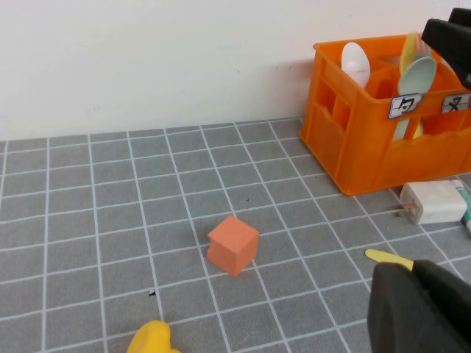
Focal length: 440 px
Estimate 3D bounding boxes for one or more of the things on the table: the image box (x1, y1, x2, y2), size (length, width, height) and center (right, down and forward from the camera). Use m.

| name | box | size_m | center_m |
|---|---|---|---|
| orange cube | [207, 215, 259, 277] | [0.040, 0.039, 0.038] | [-0.003, 0.074, 0.452] |

